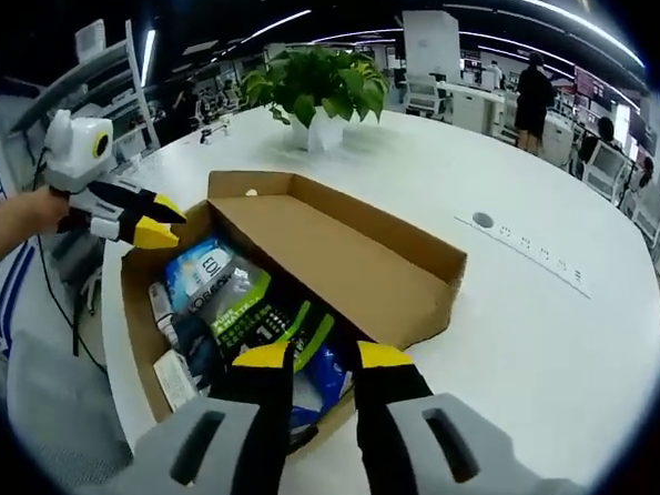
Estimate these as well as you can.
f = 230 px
- Is the spot at (x=432, y=226) or is the spot at (x=430, y=311) the farther one from the camera?
= spot at (x=432, y=226)
- Let me check the distance from the spot at (x=247, y=129) to the plant at (x=318, y=84). (Unit: mm)
= 644
- What's the camera depth reading for the plant at (x=318, y=84)? (Unit: mm)
= 434
- How much distance separates the camera from the spot at (x=213, y=77)? (Unit: mm)
= 4397
- Using depth, how far is the spot at (x=345, y=185) from the spot at (x=288, y=199)? (Unit: mm)
= 126
- What depth does the camera see the spot at (x=465, y=387) at? (Unit: mm)
= 166
- What's the distance between the spot at (x=430, y=311) and the spot at (x=465, y=387)? (Unit: mm)
= 94
